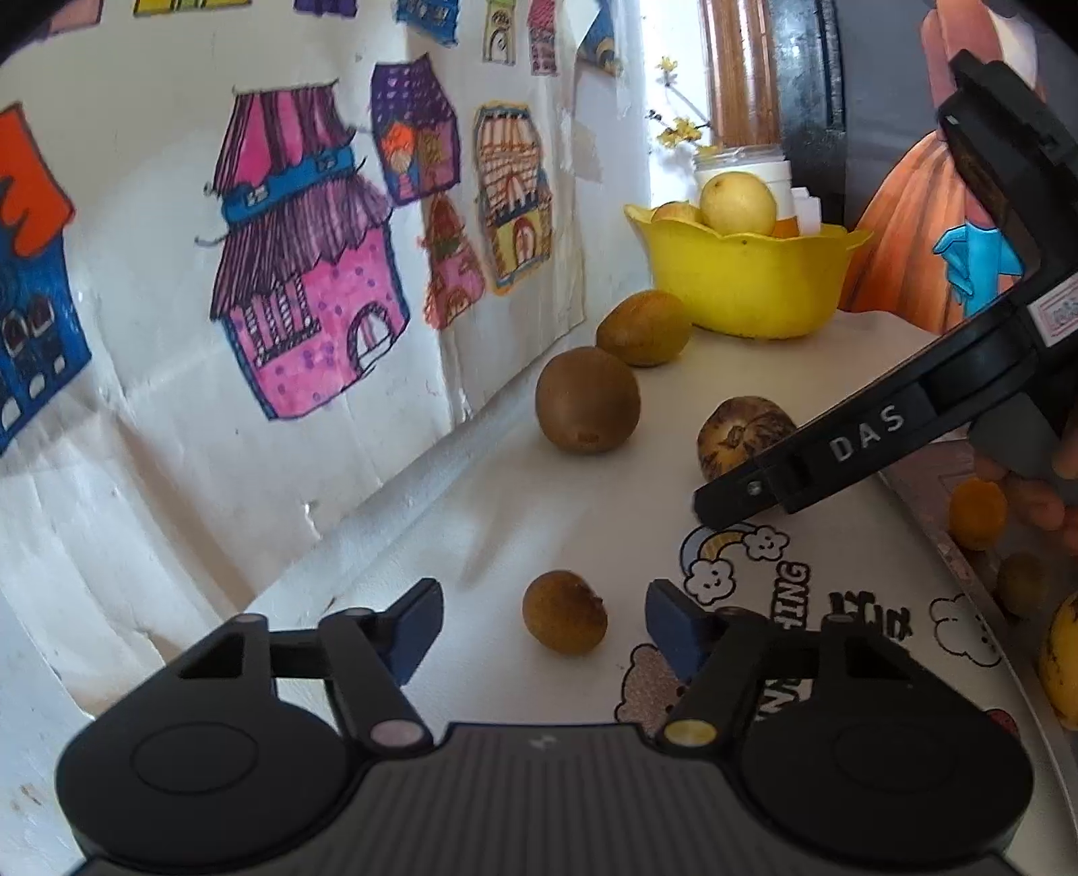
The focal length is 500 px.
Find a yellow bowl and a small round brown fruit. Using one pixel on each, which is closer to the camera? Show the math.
Yellow bowl: at (739, 284), depth ≈ 33.8 cm
Small round brown fruit: at (563, 610), depth ≈ 15.2 cm
Comparison: 15.2 < 33.8
Answer: small round brown fruit
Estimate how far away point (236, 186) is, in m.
0.11
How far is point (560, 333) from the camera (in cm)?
33.2
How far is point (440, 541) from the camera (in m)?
0.21
